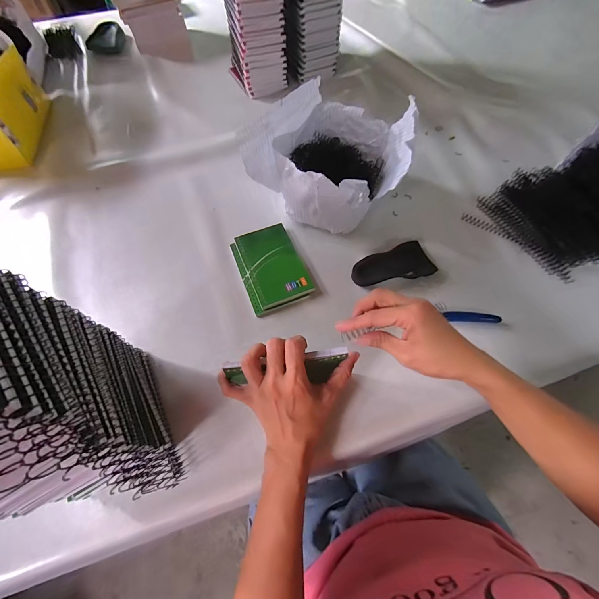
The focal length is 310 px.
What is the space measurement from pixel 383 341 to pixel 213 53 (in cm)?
83.9

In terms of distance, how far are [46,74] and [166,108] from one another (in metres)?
0.318

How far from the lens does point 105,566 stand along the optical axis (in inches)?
35.39

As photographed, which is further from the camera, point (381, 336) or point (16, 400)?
point (381, 336)

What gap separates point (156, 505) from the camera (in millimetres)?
333

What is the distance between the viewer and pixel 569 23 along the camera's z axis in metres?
0.858

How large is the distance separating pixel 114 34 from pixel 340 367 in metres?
0.961

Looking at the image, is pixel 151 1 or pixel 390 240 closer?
pixel 390 240

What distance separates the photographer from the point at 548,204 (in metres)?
0.482

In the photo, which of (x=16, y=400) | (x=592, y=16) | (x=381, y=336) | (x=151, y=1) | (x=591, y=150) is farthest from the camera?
(x=592, y=16)

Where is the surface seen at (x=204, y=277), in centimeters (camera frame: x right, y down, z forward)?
(-14.2, -3.3, 45.6)

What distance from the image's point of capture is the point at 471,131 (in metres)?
0.592

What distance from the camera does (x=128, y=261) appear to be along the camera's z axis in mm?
469

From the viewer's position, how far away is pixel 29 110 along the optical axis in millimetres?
550

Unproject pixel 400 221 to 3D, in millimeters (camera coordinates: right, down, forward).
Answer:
(163, -128, 506)

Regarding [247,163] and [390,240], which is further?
[390,240]

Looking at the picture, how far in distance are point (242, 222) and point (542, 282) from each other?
455mm

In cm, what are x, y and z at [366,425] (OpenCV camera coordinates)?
(7.9, 14.9, 38.0)

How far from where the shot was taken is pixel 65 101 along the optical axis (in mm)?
650

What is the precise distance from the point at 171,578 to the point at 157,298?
0.956m

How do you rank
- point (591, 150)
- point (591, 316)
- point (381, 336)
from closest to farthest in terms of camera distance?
point (381, 336), point (591, 316), point (591, 150)

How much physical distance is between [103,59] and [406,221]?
32.66 inches

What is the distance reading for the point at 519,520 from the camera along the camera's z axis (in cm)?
97.5
